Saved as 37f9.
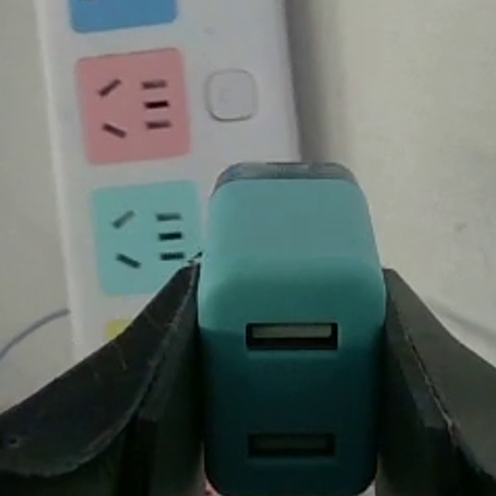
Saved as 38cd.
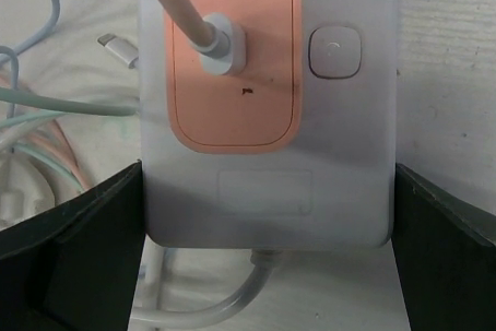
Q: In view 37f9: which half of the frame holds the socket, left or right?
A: left
